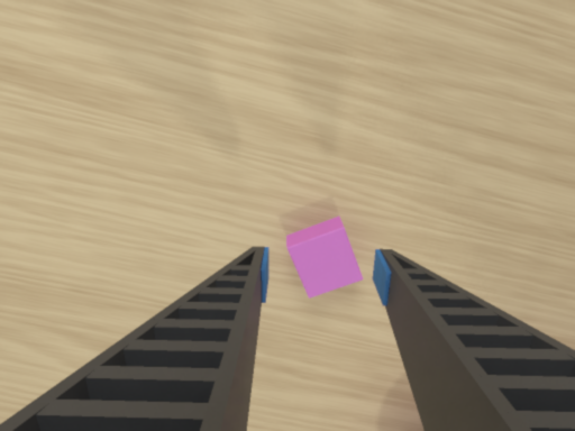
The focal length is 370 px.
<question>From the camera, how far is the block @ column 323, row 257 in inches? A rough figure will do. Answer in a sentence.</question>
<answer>Relative to the camera, the block @ column 323, row 257 sits at a depth of 6 in.</answer>
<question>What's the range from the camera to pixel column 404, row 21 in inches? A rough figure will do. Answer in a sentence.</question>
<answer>In this image, the depth of pixel column 404, row 21 is roughly 5 in.</answer>
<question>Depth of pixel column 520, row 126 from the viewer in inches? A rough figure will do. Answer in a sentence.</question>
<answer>In camera coordinates, pixel column 520, row 126 has a depth of 6 in.</answer>
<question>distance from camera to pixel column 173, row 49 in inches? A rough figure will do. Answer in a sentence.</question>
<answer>Pixel column 173, row 49 appears at a camera distance of 5 in.</answer>
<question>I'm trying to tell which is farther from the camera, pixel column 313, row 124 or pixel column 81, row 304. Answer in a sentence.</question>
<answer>Between pixel column 313, row 124 and pixel column 81, row 304, the object deeper in the scene is pixel column 81, row 304.</answer>
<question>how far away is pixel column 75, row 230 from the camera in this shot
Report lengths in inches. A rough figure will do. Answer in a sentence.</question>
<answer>Pixel column 75, row 230 has a depth from the camera of 6 in.</answer>
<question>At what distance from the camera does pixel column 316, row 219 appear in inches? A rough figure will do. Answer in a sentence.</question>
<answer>The distance from the camera to pixel column 316, row 219 is 6 in.</answer>
